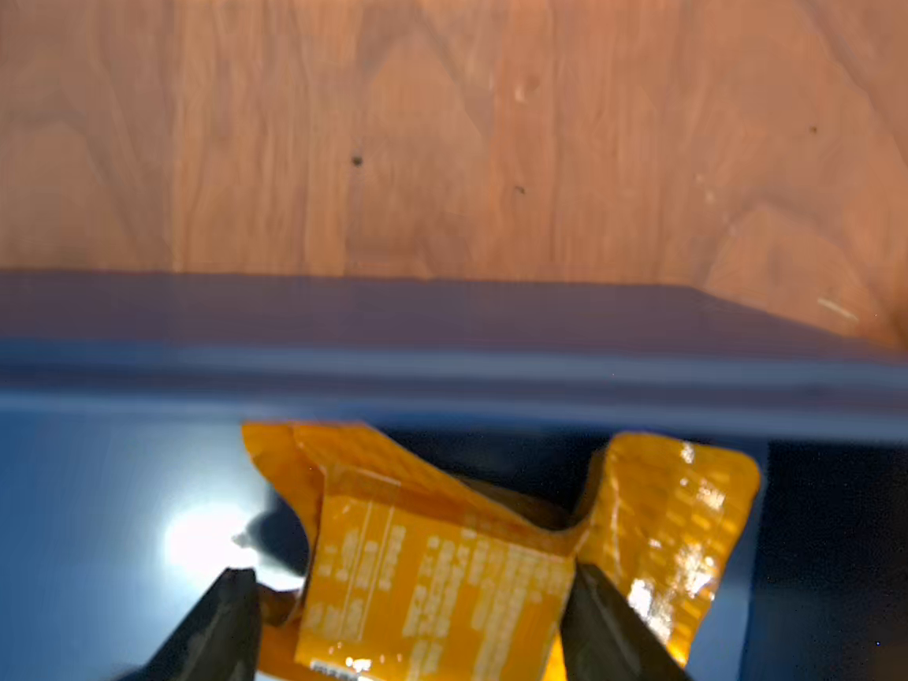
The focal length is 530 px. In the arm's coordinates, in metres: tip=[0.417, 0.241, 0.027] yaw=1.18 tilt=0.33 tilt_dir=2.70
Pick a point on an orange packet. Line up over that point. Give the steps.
Orange packet: at (444, 595)
Where the gripper would land: (423, 603)
Error right in the image ~ 0.003 m
Error up in the image ~ 0.012 m
Image right, in the arm's axes = (cos(yaw), sin(yaw)) = (cos(1.18), sin(1.18)) = (0.381, 0.925)
Image up, in the arm's axes = (-sin(yaw), cos(yaw)) = (-0.925, 0.381)
Move = error right * image right + error up * image up = 0.003 * (0.381, 0.925) + 0.012 * (-0.925, 0.381) = (-0.010, 0.007) m
New position = tip + move = (0.417, 0.241) + (-0.010, 0.007) = (0.407, 0.248) m
Distance to move = sqrt((-0.010)**2 + 0.007**2) = 0.012 m
Lined up already (within 0.02 m)? 0.012 < 0.02, so yes
